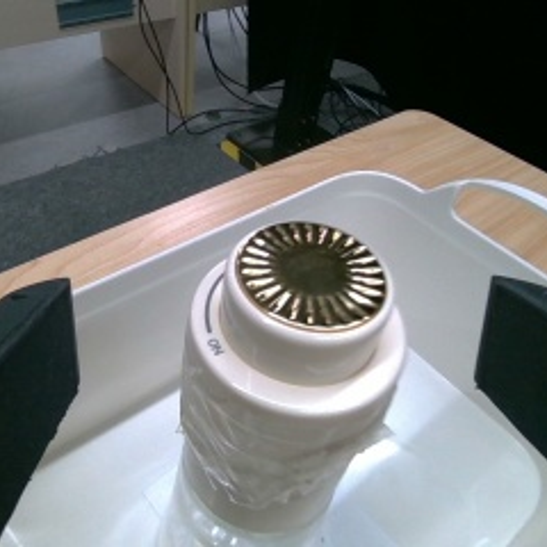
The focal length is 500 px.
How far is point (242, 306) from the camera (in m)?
0.085
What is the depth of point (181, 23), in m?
1.467
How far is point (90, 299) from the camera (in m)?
0.199
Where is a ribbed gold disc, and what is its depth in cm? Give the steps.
Position in the image: (313, 279)
Edge pixels: (238, 276), (384, 276)
Size in pixels = 384 - 238 = 146 px
True size ≈ 2.7 cm
Distance = focal length · true size / size in pixels = 500 · 2.7 / 146 = 9.2 cm
